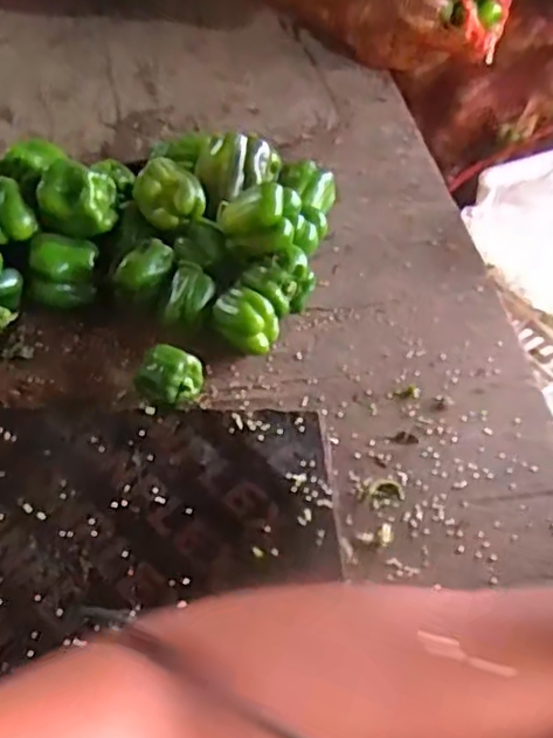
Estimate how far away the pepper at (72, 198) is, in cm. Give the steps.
Opposite edges: (35, 198), (117, 198)
Real size ≈ 8.9 cm
Size in the image = 117 - 35 = 82 px
Focal length ≈ 730 px
Distance from the camera = focal length · real size / size in the image = 730 · 8.9 / 82 = 79.2 cm
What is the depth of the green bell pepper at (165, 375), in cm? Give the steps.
Opposite edges: (134, 377), (204, 377)
Real size ≈ 6.8 cm
Size in the image = 204 - 134 = 70 px
Distance from the camera = focal length · real size / size in the image = 730 · 6.8 / 70 = 70.9 cm
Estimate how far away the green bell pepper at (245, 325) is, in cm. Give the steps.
Opposite edges: (211, 322), (280, 322)
Real size ≈ 7.1 cm
Size in the image = 280 - 211 = 69 px
Distance from the camera = focal length · real size / size in the image = 730 · 7.1 / 69 = 75.1 cm
